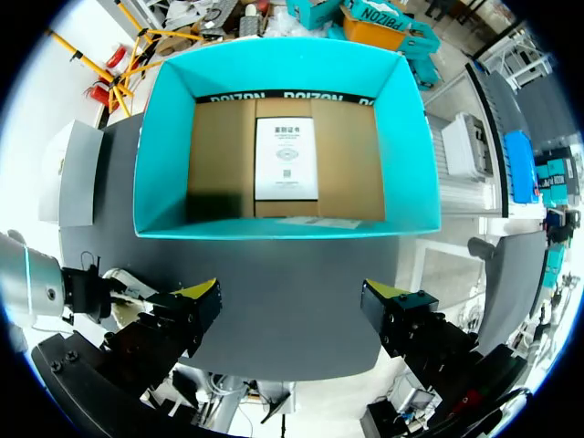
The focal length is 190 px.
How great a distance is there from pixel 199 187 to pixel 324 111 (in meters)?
0.287

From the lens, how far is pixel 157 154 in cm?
23.2

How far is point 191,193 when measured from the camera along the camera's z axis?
0.338 m

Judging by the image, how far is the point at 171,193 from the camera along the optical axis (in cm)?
27.9

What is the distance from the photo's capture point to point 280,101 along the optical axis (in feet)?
1.121

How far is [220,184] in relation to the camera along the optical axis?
0.342 metres

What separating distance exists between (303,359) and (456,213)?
4.557 ft

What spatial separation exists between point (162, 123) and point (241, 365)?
52.8 centimetres

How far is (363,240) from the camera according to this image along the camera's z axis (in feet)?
1.153

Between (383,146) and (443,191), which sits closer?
(383,146)

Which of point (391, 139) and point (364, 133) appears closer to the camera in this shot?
point (391, 139)

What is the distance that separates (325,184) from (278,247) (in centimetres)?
14.2

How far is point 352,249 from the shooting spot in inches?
13.81

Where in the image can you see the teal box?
[283,226]

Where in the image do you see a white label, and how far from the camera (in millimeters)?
(285, 157), 346 millimeters

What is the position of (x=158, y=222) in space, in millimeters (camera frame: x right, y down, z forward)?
(-204, 9, 242)

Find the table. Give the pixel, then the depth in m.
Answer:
(274, 275), 0.349 m

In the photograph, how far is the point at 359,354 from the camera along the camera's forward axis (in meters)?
0.357

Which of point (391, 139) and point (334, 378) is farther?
point (334, 378)

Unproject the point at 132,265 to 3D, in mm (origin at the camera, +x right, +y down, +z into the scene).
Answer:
(-395, 123, 343)

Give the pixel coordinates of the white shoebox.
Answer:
(78,173)
